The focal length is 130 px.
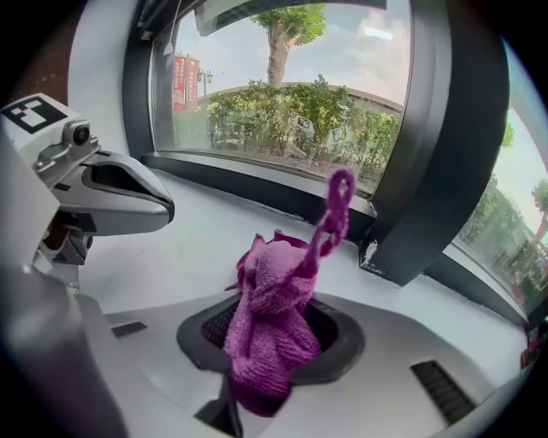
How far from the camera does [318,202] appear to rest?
17.1 cm

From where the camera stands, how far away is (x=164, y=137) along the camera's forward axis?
1.350 ft

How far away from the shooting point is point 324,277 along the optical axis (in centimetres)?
13.0

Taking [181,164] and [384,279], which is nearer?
[384,279]

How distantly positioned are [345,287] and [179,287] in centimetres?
17.7

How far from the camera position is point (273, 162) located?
0.259 m

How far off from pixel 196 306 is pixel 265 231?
0.127 m

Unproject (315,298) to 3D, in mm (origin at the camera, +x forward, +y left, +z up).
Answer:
(79, -29, -52)

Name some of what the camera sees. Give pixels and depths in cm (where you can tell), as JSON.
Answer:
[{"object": "dark upright post", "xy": [428, 154]}, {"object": "purple cloth", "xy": [275, 312], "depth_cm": 6.6}]

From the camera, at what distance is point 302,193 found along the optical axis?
17.6 cm

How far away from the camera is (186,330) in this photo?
0.041 m

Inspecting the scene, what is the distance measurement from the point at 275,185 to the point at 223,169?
10.9 cm

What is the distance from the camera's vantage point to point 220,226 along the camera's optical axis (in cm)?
18.0

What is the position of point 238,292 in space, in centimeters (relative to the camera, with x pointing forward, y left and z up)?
(9.1, 2.7, -5.4)

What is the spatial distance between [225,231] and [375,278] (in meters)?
0.205

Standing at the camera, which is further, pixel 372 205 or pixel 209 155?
pixel 209 155

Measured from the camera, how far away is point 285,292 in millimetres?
68

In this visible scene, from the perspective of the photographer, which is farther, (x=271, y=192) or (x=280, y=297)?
(x=271, y=192)
